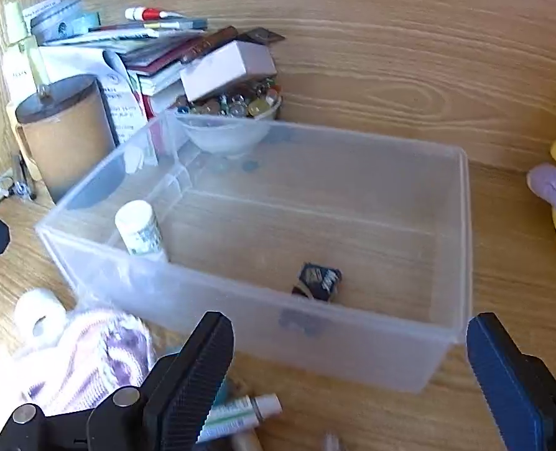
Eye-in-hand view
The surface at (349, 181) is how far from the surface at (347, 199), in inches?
0.7 inches
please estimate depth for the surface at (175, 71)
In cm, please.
35.7 centimeters
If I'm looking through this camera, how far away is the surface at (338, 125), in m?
0.403 meters
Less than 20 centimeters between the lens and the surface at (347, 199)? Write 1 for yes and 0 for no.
0
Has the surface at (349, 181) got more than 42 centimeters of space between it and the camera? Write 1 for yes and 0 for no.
0
